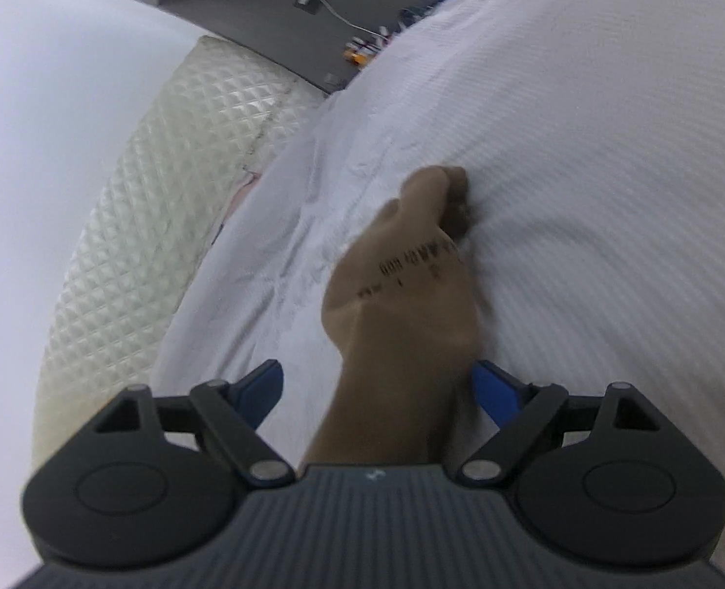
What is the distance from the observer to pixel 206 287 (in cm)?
59.7

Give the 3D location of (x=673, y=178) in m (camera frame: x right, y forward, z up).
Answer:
(0.128, 0.102, 0.047)

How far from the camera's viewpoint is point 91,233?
805 millimetres

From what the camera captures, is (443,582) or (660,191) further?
(660,191)

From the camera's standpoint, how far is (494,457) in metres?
0.060

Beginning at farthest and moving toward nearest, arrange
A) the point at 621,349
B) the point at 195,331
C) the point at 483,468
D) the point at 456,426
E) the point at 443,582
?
the point at 195,331
the point at 456,426
the point at 621,349
the point at 483,468
the point at 443,582

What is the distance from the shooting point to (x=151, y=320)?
0.868 meters

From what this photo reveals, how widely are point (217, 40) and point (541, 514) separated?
141.5cm

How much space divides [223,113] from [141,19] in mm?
632

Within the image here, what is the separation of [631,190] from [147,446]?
0.186m

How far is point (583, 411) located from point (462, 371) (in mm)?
62

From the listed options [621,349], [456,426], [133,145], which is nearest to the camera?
[621,349]

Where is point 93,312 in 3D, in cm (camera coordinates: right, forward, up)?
(-75.2, 80.1, -5.6)

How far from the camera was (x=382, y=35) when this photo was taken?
1.093 metres

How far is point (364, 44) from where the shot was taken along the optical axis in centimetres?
111.5

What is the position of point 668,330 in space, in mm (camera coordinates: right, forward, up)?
(106, 92, -14)

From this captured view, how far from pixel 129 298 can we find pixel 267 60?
90.8cm

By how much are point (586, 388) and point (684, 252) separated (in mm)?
65

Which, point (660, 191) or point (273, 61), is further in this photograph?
point (273, 61)

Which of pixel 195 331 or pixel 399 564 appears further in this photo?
pixel 195 331

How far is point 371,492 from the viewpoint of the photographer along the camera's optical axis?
52mm

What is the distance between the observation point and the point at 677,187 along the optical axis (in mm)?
99

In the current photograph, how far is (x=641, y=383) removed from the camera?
9.5cm
